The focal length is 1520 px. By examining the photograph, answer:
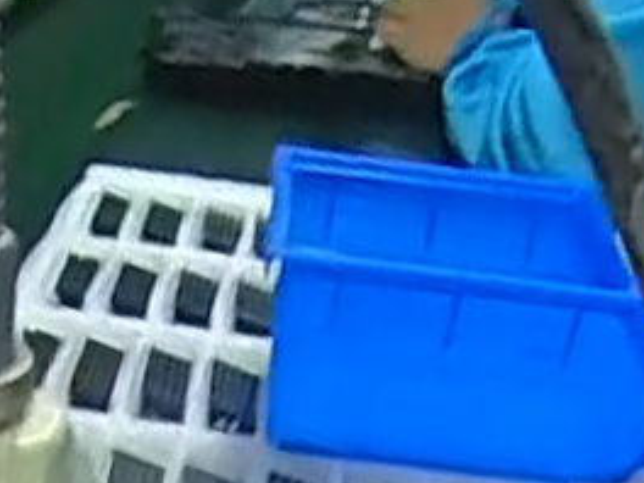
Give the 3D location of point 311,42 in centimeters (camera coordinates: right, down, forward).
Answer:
(-0.9, -14.2, 110.8)

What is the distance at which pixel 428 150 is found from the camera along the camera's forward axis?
1.017 m

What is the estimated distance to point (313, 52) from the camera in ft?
3.551

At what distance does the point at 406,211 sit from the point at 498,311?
84 millimetres

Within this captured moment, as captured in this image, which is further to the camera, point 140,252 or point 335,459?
point 140,252

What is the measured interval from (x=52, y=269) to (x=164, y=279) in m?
0.047

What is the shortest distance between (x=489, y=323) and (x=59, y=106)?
2.164 ft

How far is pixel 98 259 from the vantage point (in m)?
0.616

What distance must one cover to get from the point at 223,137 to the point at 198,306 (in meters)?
0.455

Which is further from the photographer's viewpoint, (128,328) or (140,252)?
(140,252)

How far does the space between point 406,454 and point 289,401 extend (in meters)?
0.043

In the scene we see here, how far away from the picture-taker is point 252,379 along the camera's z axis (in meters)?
0.549

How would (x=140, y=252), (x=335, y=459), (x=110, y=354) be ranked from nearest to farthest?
1. (x=335, y=459)
2. (x=110, y=354)
3. (x=140, y=252)

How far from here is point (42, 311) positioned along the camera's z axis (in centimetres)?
56.2

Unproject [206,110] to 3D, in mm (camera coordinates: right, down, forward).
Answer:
(-77, -86, 1006)

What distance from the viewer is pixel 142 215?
2.237 ft

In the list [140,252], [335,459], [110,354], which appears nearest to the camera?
[335,459]

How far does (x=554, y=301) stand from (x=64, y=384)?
180 mm

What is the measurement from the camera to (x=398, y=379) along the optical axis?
1.556 feet

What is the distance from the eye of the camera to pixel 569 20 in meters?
0.197

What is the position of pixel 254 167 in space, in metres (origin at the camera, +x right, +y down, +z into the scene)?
(-0.047, -0.051, 1.053)

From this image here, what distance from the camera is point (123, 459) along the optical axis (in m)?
0.479
